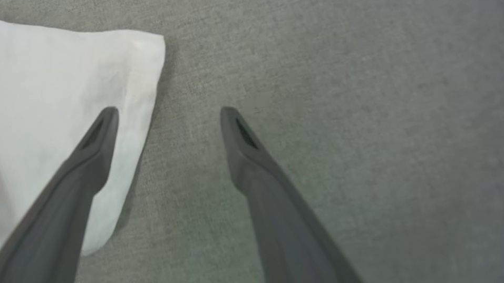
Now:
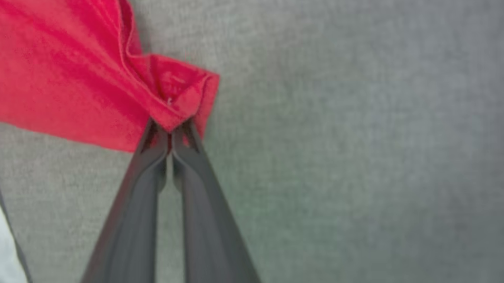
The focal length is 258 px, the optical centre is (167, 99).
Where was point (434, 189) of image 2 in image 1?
out of view
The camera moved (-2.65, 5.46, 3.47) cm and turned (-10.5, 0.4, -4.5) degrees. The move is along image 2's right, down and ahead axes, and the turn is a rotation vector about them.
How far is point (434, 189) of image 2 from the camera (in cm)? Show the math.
In image 1: out of view, so can't triangulate
Depth by eye ≈ 9.6 cm
